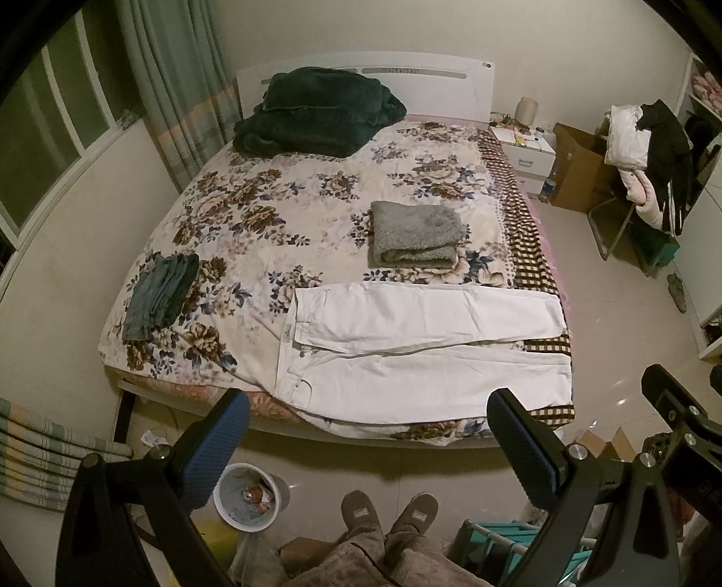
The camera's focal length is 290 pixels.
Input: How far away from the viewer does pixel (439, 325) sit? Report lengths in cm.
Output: 75 cm.
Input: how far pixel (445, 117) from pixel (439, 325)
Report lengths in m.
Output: 1.58 m.
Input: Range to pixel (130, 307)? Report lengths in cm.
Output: 82 cm.
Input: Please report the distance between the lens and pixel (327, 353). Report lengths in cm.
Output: 75 cm.
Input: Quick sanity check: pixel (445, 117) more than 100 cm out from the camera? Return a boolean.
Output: True
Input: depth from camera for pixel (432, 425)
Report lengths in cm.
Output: 64 cm.
